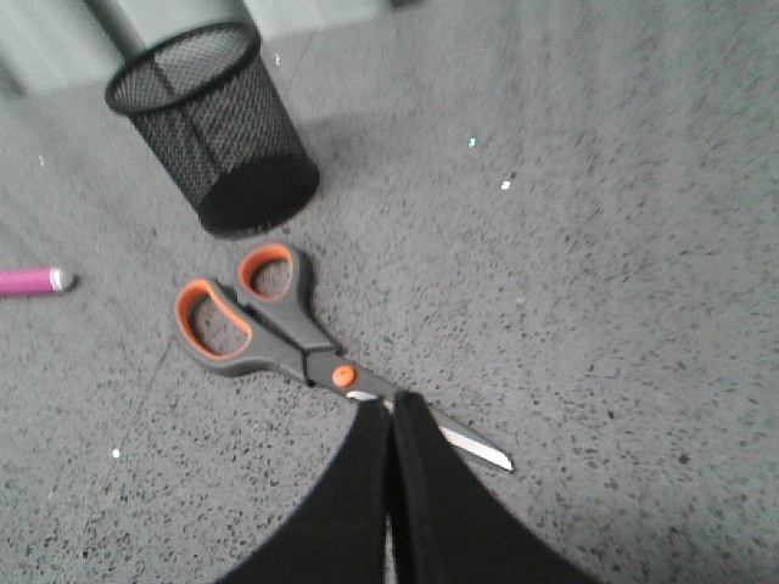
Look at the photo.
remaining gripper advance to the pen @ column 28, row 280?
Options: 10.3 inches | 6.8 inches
10.3 inches
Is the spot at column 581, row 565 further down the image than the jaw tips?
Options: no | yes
yes
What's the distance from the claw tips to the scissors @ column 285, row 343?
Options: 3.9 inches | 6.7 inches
6.7 inches
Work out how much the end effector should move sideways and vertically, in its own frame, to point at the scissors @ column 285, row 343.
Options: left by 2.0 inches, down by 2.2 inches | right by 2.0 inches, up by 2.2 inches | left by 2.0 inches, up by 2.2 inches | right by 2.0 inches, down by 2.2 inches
left by 2.0 inches, down by 2.2 inches
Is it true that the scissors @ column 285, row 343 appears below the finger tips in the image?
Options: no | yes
no
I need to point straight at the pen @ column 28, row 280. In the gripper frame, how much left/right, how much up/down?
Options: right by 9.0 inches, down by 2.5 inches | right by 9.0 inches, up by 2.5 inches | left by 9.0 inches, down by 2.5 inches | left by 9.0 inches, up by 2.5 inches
left by 9.0 inches, down by 2.5 inches
